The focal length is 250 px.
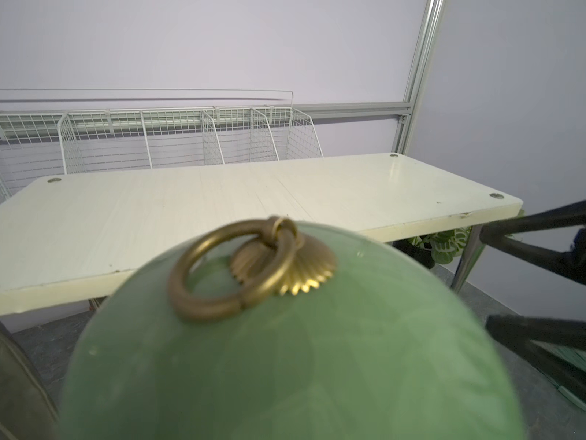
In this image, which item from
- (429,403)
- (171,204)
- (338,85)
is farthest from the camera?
(338,85)

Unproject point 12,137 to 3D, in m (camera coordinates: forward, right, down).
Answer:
(0.357, -0.446, -0.122)

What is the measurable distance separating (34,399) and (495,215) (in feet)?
1.425

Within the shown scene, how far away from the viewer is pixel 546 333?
12.2 centimetres

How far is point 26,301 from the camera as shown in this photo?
0.424ft

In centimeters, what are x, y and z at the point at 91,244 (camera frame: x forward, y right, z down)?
(16.3, -14.2, 1.6)

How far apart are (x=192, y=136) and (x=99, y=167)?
0.186m

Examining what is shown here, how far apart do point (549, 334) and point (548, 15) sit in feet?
2.394

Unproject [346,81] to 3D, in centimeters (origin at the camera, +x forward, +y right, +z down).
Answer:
(65.9, 13.9, -34.1)

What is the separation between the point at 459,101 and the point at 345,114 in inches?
12.24

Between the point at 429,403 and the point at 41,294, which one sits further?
the point at 41,294

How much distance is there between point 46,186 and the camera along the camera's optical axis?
0.779ft

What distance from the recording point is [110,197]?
22.4 centimetres

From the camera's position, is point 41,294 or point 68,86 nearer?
point 41,294

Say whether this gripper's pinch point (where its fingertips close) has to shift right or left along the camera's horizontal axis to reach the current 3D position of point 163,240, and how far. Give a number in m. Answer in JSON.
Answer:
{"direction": "left", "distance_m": 0.087}

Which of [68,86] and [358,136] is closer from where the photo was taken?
[68,86]

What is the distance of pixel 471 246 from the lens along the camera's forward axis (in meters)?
0.298

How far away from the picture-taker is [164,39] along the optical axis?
0.423m

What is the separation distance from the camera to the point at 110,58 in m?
0.393

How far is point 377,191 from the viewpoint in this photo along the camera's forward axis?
27.3 cm

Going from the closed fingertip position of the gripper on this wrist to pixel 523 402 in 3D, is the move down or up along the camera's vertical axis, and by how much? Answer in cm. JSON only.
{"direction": "down", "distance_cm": 24.5}

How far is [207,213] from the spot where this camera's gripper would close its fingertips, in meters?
0.144

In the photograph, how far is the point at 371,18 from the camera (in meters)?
0.623

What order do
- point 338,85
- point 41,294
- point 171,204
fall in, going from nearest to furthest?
point 41,294
point 171,204
point 338,85

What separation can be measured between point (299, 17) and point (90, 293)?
61.3 cm

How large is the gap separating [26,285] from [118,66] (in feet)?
1.389

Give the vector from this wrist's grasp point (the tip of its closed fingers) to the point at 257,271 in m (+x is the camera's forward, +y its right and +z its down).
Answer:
(-0.043, -0.001, -0.039)
